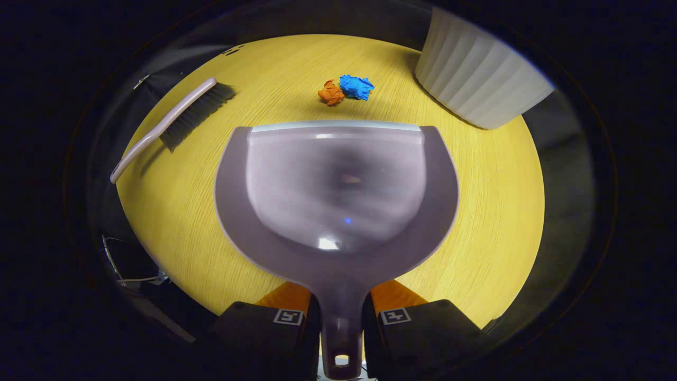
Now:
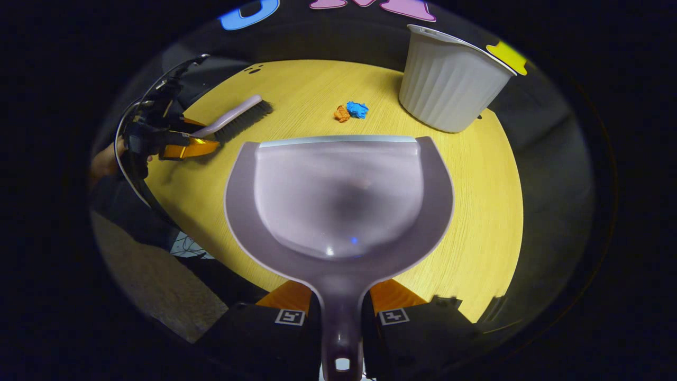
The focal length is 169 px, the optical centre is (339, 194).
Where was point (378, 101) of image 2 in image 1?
[387, 76]
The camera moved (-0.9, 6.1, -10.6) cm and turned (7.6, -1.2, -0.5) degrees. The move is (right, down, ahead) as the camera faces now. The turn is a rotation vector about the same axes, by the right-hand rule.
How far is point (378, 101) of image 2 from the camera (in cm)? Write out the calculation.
In image 1: (387, 76)
Lens distortion: too large to triangulate
Depth ≈ 33.2 cm
